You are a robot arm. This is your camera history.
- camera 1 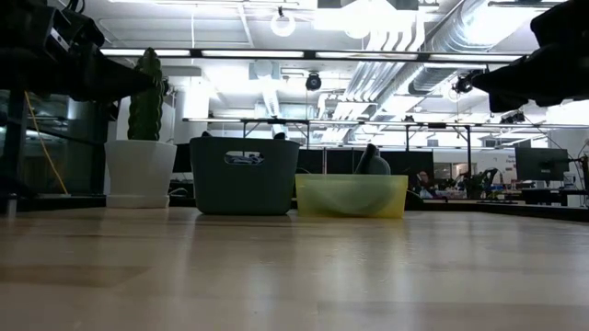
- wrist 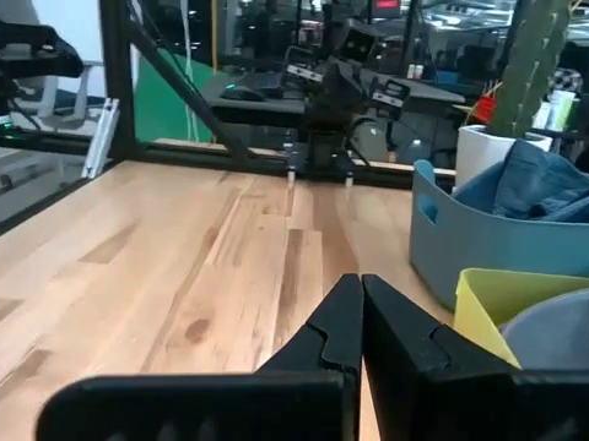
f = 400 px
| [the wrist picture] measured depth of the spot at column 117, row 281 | 408 mm |
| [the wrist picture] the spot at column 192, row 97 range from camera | 721 mm |
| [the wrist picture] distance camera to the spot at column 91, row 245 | 470 mm |
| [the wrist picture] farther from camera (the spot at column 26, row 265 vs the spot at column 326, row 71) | The spot at column 326, row 71 |
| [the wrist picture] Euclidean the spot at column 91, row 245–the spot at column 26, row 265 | 64 mm |
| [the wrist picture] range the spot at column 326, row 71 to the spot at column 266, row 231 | 234 mm |
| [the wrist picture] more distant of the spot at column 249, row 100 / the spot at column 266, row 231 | The spot at column 249, row 100 |
